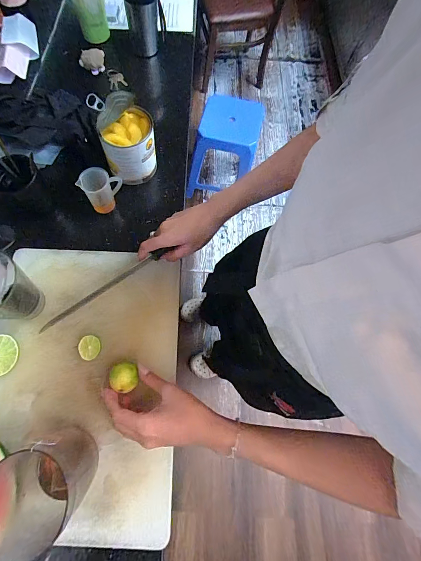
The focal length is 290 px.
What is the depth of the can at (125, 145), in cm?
54.5
